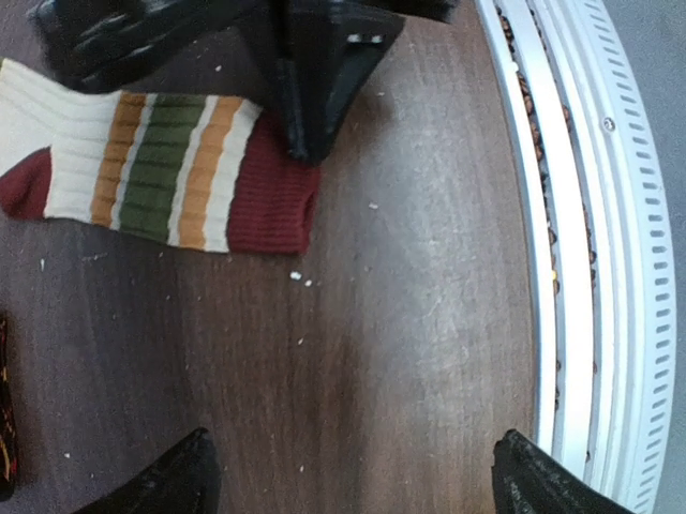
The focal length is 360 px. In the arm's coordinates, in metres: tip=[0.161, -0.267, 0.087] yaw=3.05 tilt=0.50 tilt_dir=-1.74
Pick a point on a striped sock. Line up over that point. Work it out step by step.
Striped sock: pixel (184, 171)
Where the gripper would land: (348, 386)
Offset right in the image ≈ -0.086 m
Offset up in the image ≈ 0.108 m
Image right, in the arm's axes = (cos(yaw), sin(yaw)) = (cos(3.05), sin(3.05)) = (-0.996, 0.091)
Image up, in the arm's axes = (-sin(yaw), cos(yaw)) = (-0.091, -0.996)
Move = offset right × image right + offset up × image up = -0.086 × (-0.996, 0.091) + 0.108 × (-0.091, -0.996) = (0.076, -0.115) m
Goal = tip + move = (0.161, -0.267) + (0.076, -0.115) = (0.237, -0.382) m
Distance to move = √(0.076² + (-0.115)²) = 0.138 m
Lined up to begin with (within 0.02 m)? 0.138 ≥ 0.02, so no
